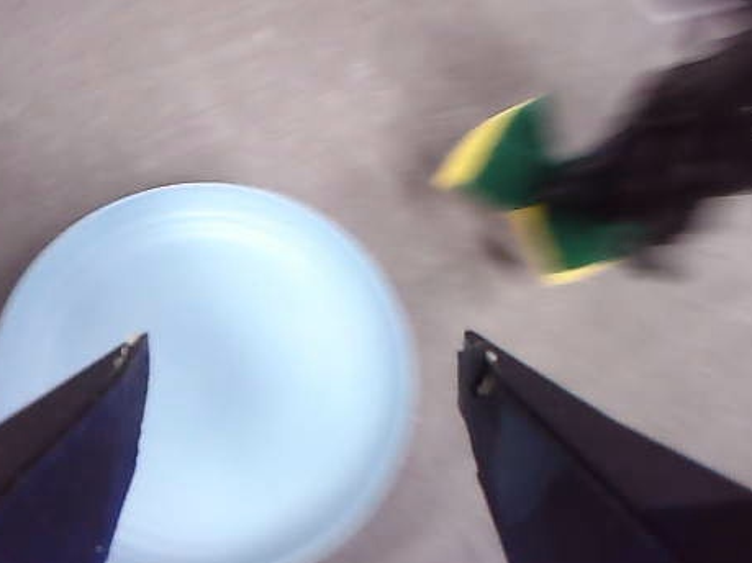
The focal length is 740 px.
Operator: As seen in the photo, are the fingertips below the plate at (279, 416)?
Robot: no
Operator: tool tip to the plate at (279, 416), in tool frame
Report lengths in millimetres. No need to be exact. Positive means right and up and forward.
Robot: -13, -159, 202
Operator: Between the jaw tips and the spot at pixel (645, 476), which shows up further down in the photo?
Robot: the spot at pixel (645, 476)
